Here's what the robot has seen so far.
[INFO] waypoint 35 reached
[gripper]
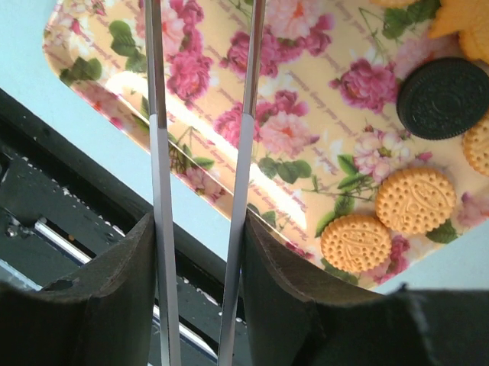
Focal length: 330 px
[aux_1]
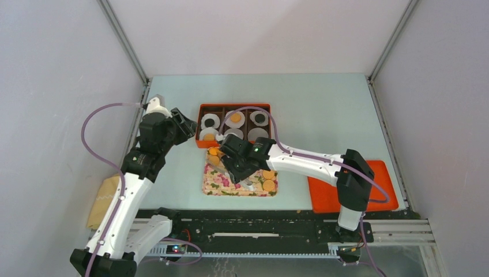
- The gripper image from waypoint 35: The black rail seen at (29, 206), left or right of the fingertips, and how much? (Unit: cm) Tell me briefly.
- Maybe 15.4 centimetres to the left.
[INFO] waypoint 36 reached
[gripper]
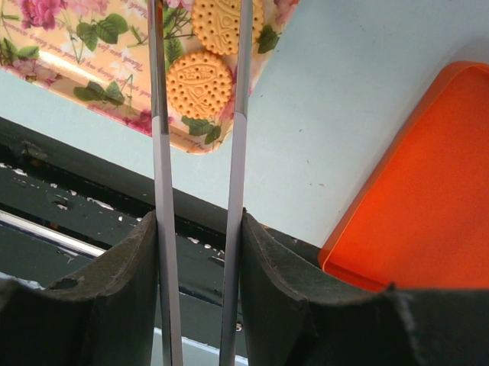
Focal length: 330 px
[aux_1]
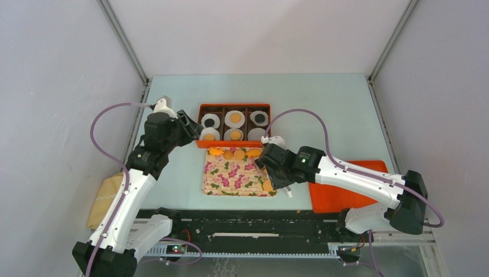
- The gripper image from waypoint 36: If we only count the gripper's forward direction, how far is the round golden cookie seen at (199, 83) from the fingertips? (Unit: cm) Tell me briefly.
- Roughly 12.1 centimetres ahead of the tips.
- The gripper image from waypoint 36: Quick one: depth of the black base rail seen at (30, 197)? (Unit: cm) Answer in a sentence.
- I'd say 29.4 centimetres.
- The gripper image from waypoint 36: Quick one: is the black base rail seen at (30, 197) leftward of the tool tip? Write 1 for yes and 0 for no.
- 1
